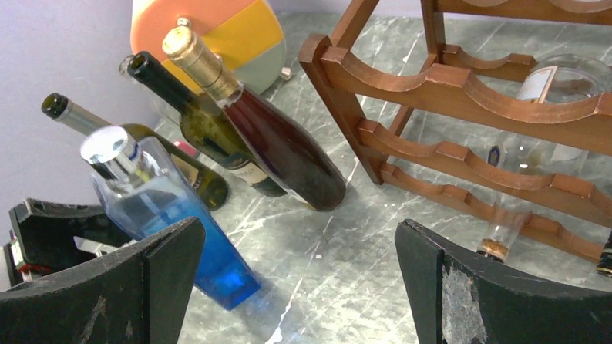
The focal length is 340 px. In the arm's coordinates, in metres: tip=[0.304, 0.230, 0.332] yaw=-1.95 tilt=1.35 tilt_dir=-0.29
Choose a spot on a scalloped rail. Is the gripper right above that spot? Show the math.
Scalloped rail: pixel (545, 231)
Spot straight below the gripper: (406, 304)
Gap right in the picture ≈ 0.160 m
Gap up in the picture ≈ 0.061 m
Picture right, in the arm's axes = (cos(yaw), sin(yaw)) = (cos(-1.95), sin(-1.95)) = (-0.370, -0.929)
Picture up, in the arm's axes = (-sin(yaw), cos(yaw)) = (0.929, -0.370)
Move = gap right * picture right + gap up * picture up = 0.160 * (-0.370, -0.929) + 0.061 * (0.929, -0.370) = (-0.003, -0.171) m
Target = tip + move = (0.304, 0.230) + (-0.003, -0.171) = (0.301, 0.059) m
Distance to move = sqrt((-0.003)^2 + (-0.171)^2) = 0.171 m
Lined up (within 0.02 m)? 0.171 >= 0.02, so no
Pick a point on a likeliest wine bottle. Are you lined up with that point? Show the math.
Likeliest wine bottle: pixel (288, 153)
Spot straight below the gripper: (406, 304)
Gap right in the picture ≈ -0.088 m
Gap up in the picture ≈ 0.146 m
Picture right, in the arm's axes = (cos(yaw), sin(yaw)) = (cos(-1.95), sin(-1.95)) = (-0.370, -0.929)
Picture up, in the arm's axes = (-sin(yaw), cos(yaw)) = (0.929, -0.370)
Move = gap right * picture right + gap up * picture up = -0.088 * (-0.370, -0.929) + 0.146 * (0.929, -0.370) = (0.168, 0.028) m
Target = tip + move = (0.304, 0.230) + (0.168, 0.028) = (0.472, 0.258) m
Distance to move = sqrt(0.168^2 + 0.028^2) = 0.170 m
Lined up (within 0.02 m)? 0.170 >= 0.02, so no
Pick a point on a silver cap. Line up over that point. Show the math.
Silver cap: pixel (109, 150)
Spot straight below the gripper: (406, 304)
Gap right in the picture ≈ -0.141 m
Gap up in the picture ≈ 0.070 m
Picture right, in the arm's axes = (cos(yaw), sin(yaw)) = (cos(-1.95), sin(-1.95)) = (-0.370, -0.929)
Picture up, in the arm's axes = (-sin(yaw), cos(yaw)) = (0.929, -0.370)
Move = gap right * picture right + gap up * picture up = -0.141 * (-0.370, -0.929) + 0.070 * (0.929, -0.370) = (0.117, 0.105) m
Target = tip + move = (0.304, 0.230) + (0.117, 0.105) = (0.421, 0.335) m
Distance to move = sqrt(0.117^2 + 0.105^2) = 0.157 m
Already lined up (within 0.02 m)? 0.157 >= 0.02, so no
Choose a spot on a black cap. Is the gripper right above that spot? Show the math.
Black cap: pixel (55, 103)
Spot straight below the gripper: (406, 304)
Gap right in the picture ≈ -0.314 m
Gap up in the picture ≈ 0.190 m
Picture right, in the arm's axes = (cos(yaw), sin(yaw)) = (cos(-1.95), sin(-1.95)) = (-0.370, -0.929)
Picture up, in the arm's axes = (-sin(yaw), cos(yaw)) = (0.929, -0.370)
Move = gap right * picture right + gap up * picture up = -0.314 * (-0.370, -0.929) + 0.190 * (0.929, -0.370) = (0.293, 0.221) m
Target = tip + move = (0.304, 0.230) + (0.293, 0.221) = (0.597, 0.451) m
Distance to move = sqrt(0.293^2 + 0.221^2) = 0.367 m
Lined up (within 0.02 m)? 0.367 >= 0.02, so no
